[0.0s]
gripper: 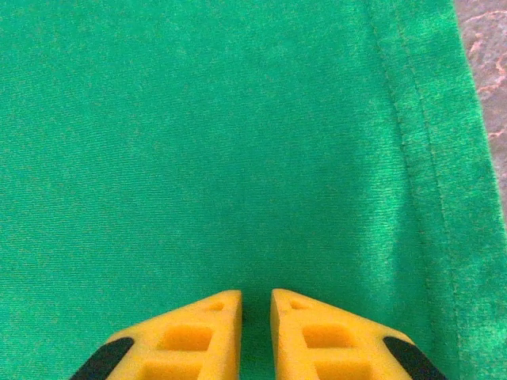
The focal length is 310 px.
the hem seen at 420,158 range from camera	3.0 inches.
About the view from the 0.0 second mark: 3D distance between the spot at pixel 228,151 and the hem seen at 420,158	2.0 inches.
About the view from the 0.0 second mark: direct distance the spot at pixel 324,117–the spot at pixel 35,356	5.0 inches.
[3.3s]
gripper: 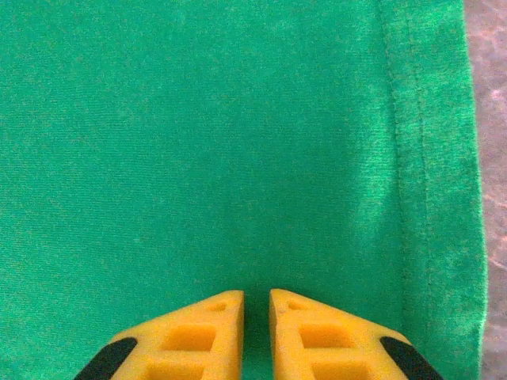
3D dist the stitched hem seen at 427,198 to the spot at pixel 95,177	3.8 inches.
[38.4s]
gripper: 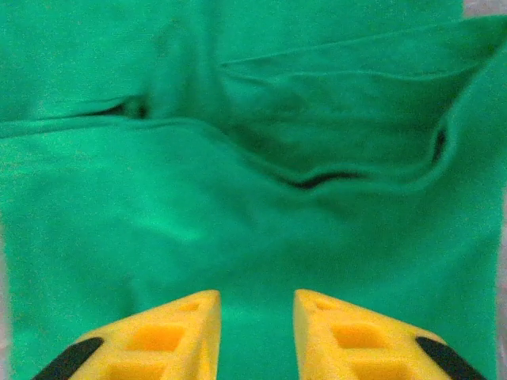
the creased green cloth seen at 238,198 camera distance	5.3 inches.
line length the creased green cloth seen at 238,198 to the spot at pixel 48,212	4.4 inches.
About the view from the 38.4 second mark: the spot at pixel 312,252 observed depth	5.2 inches.
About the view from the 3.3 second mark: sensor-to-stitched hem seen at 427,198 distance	3.1 inches.
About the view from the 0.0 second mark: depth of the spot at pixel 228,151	3.6 inches.
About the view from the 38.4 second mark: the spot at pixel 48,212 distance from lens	6.7 inches.
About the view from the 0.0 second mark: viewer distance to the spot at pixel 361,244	3.2 inches.
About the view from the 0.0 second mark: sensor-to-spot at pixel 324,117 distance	3.2 inches.
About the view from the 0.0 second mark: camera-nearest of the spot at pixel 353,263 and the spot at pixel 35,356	The spot at pixel 353,263.
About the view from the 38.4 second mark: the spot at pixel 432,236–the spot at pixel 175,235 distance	4.3 inches.
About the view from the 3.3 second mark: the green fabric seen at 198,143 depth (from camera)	3.5 inches.
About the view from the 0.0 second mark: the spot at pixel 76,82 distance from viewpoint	4.0 inches.
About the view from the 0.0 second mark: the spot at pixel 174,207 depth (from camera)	3.8 inches.
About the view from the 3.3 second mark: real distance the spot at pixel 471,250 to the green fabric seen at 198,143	3.0 inches.
